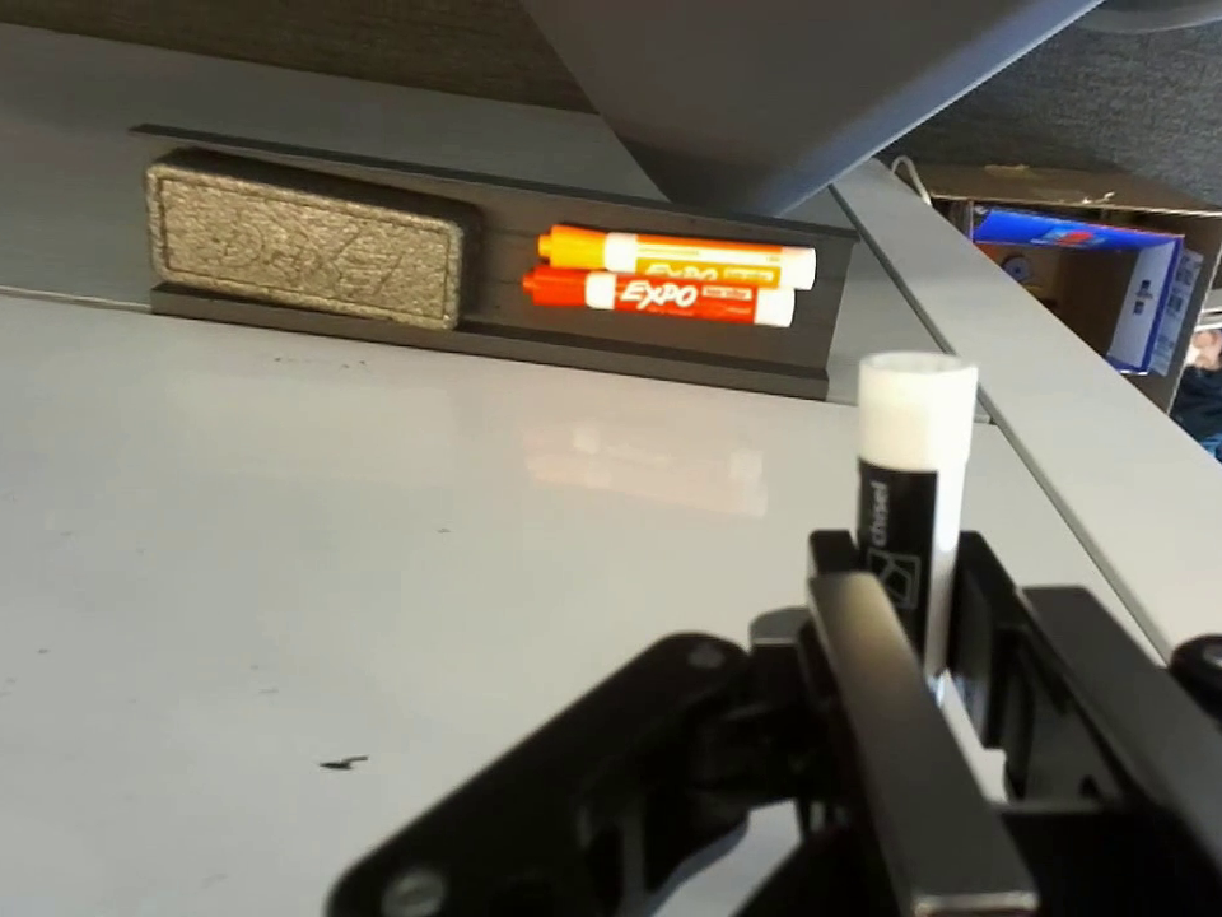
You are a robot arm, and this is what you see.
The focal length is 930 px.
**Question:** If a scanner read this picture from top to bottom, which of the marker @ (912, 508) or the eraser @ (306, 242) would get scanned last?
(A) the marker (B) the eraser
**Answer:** (A)

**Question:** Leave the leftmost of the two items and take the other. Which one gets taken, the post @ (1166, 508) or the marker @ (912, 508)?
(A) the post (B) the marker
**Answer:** (A)

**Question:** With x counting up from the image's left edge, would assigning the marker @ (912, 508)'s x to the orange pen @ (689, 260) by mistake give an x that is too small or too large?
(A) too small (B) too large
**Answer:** (B)

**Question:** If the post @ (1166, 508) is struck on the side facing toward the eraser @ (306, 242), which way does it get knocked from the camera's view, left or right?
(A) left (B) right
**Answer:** (B)

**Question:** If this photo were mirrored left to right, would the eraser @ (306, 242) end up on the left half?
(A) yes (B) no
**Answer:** (B)

